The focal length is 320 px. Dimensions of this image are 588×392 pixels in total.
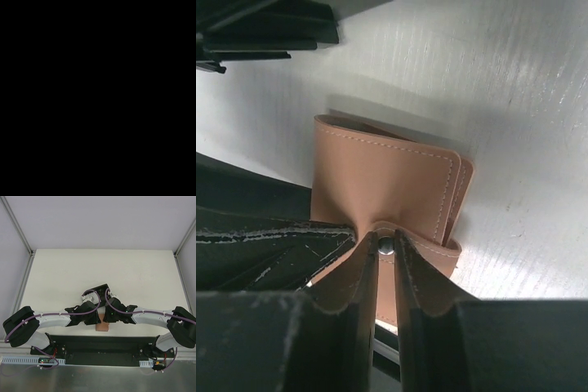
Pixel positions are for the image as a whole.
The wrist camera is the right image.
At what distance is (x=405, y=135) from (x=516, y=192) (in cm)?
5.5

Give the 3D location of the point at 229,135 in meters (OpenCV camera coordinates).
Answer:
(-0.104, -0.038, 0.202)

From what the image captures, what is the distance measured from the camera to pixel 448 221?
15.0cm

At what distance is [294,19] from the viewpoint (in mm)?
115

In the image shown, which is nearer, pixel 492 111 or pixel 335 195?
pixel 492 111

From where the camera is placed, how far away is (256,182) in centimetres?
15.5

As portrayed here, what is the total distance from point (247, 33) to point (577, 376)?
0.369ft

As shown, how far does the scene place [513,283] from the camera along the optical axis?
0.498 feet

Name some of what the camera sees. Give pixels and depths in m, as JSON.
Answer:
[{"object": "counter", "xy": [535, 98], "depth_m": 0.119}]

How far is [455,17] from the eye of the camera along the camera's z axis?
0.121m

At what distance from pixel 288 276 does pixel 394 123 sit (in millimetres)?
85

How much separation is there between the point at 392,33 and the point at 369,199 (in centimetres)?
7.2

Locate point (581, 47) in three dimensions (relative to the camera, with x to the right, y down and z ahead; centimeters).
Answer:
(6.4, -5.0, 10.7)

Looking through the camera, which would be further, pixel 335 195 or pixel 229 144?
pixel 229 144

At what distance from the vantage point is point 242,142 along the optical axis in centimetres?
19.9

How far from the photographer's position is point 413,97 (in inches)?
5.51

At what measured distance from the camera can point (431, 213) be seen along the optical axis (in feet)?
0.467

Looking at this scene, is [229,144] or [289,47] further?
[229,144]
